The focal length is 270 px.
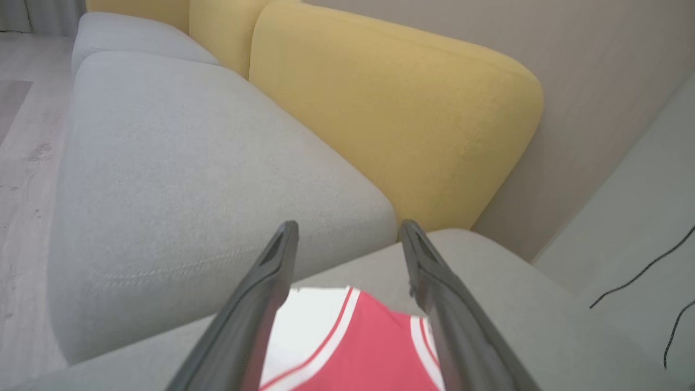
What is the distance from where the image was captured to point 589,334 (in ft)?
1.275

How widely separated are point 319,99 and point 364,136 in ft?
0.690

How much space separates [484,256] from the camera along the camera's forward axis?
48.4 centimetres

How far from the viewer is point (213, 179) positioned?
42.8 centimetres

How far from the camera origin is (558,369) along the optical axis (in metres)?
0.303

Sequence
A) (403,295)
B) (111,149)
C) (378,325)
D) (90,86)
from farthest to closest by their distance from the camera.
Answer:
(90,86) → (111,149) → (403,295) → (378,325)

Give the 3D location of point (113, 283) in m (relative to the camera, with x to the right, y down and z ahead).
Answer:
(-0.256, 0.083, 0.281)

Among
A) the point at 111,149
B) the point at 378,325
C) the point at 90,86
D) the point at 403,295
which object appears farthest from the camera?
the point at 90,86

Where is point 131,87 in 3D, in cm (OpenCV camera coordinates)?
(-51.7, -28.8, 61.3)

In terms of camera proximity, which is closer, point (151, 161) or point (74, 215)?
point (74, 215)

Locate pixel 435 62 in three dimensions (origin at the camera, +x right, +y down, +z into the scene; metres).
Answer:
(0.178, -0.295, 0.533)

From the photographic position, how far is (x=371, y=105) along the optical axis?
632 mm

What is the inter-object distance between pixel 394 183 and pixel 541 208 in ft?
1.323

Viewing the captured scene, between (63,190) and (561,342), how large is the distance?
695 mm

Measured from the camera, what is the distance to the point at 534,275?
0.485 m

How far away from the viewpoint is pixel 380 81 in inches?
23.90

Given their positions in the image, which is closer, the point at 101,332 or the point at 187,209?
the point at 101,332

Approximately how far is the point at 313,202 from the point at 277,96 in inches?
23.73

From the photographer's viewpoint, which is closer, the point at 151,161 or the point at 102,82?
the point at 151,161

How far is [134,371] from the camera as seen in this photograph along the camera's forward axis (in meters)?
0.190

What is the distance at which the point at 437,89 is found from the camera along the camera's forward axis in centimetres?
52.6

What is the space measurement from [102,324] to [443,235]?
510mm

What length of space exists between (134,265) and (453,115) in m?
0.557
